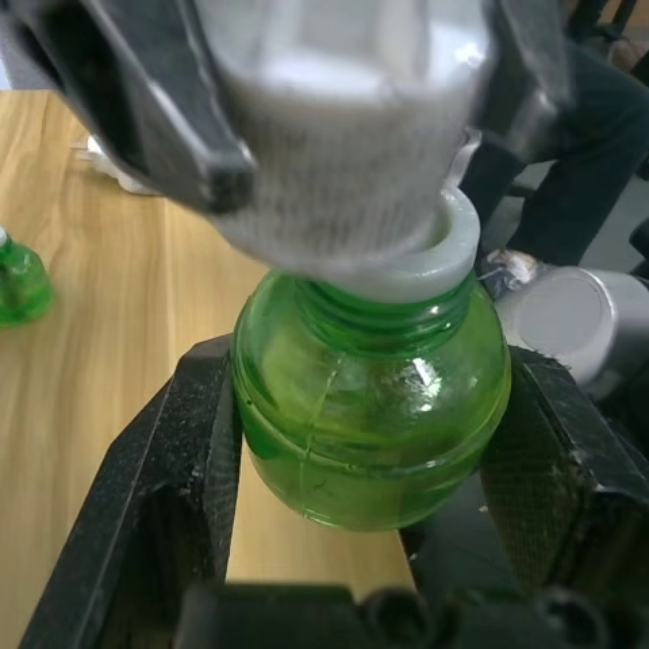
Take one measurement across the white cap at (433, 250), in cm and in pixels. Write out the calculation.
Actual size ≈ 1.6 cm
Edge pixels: (369, 301), (477, 216)
Apparent size = √((477 - 369)² + (301 - 216)²) = 137 px
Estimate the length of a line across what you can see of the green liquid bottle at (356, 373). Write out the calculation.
Actual size ≈ 3.9 cm
Edge pixels: (239, 401), (503, 340)
Apparent size = √((503 - 239)² + (401 - 340)²) = 271 px
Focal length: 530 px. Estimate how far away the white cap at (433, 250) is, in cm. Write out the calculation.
Distance from the camera = focal length · actual size / apparent size = 530 · 1.6 / 137 = 6.2 cm
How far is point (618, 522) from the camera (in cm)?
6.1
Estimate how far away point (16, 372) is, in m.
0.273
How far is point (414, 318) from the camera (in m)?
0.063
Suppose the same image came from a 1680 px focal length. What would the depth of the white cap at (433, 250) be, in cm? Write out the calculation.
Distance from the camera = focal length · actual size / apparent size = 1680 · 1.6 / 137 = 19.6 cm
